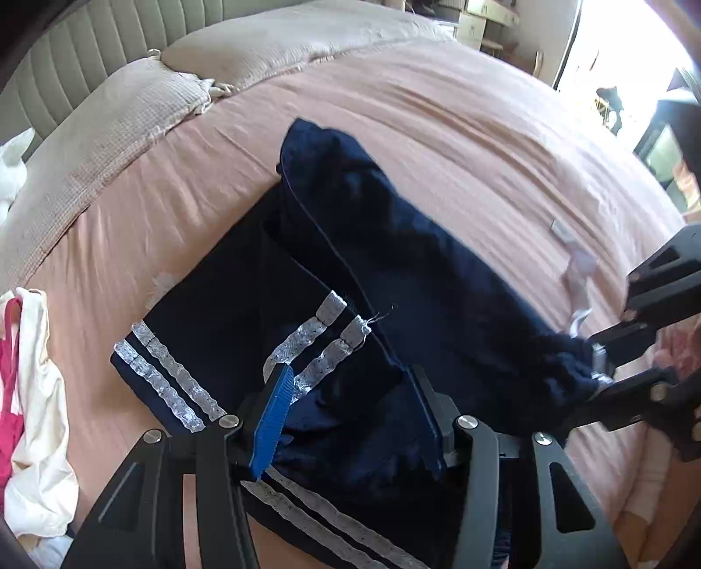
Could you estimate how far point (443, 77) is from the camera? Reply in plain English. 0.305 m, roughly.
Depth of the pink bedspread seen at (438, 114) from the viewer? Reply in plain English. The depth is 0.247 m.
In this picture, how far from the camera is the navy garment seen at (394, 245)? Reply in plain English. 0.155 m, roughly.
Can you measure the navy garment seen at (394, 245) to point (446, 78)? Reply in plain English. My estimate is 0.383 m.
